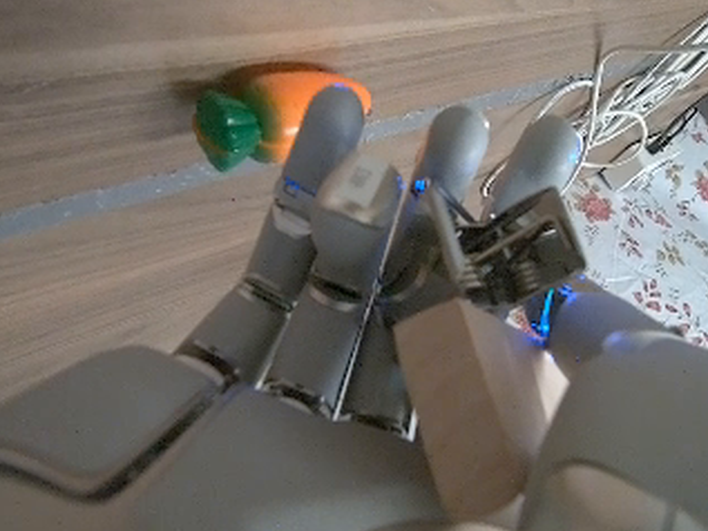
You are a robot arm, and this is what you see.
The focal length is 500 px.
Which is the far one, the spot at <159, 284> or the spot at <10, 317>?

The spot at <159, 284>

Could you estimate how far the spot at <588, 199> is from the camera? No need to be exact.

83 centimeters

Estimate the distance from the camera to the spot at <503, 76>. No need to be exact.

38 centimeters

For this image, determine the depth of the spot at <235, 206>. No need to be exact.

34 centimeters

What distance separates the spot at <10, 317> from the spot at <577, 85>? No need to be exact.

48 centimeters

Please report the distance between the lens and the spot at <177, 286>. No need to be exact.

39 centimeters

